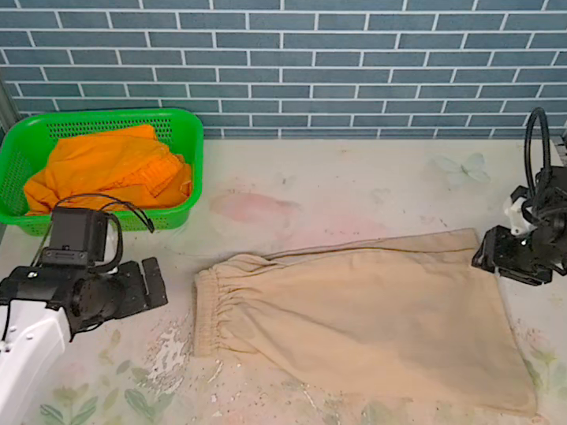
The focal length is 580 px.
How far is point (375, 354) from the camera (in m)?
0.89
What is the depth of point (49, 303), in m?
0.56
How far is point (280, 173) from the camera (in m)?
1.19
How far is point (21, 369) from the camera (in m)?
0.50
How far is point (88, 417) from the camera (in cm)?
87.4
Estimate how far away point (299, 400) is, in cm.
88.5
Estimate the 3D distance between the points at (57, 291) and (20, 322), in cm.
4.6
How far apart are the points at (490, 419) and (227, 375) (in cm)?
40.3
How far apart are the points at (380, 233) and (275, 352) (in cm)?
32.9
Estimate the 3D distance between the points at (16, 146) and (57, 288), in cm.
66.8
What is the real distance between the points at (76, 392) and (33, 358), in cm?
42.3
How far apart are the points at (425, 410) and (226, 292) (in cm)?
35.7
